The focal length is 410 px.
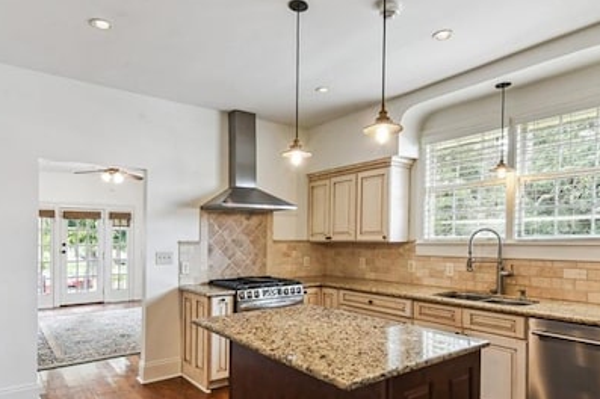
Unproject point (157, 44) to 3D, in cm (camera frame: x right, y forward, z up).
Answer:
(-102, 308, 110)

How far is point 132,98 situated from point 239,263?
201 cm

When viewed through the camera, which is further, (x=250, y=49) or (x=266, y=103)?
(x=266, y=103)

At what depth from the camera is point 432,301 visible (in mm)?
3246

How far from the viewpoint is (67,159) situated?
11.9ft

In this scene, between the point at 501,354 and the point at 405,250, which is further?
the point at 405,250

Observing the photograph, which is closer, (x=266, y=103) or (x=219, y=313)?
(x=219, y=313)

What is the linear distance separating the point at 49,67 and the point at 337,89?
2.47 metres

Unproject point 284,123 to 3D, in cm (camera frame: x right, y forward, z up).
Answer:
(-18, 507, 90)

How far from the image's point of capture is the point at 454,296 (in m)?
3.55

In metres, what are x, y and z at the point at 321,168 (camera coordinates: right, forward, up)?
(0.26, 5.04, 0.36)

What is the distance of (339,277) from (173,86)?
283 cm

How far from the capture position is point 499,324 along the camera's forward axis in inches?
111

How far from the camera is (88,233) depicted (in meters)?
8.35

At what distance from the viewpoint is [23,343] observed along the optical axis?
3.25 meters

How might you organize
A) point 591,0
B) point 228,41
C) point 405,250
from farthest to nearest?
point 405,250 → point 228,41 → point 591,0

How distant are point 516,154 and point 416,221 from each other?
3.63 feet

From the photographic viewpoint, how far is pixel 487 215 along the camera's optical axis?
3.74 m

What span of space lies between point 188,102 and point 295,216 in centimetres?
180

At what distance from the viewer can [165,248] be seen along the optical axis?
13.4 ft

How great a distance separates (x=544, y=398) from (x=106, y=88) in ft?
14.2

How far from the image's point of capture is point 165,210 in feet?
13.7

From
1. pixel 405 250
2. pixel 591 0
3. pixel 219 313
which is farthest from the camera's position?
pixel 405 250
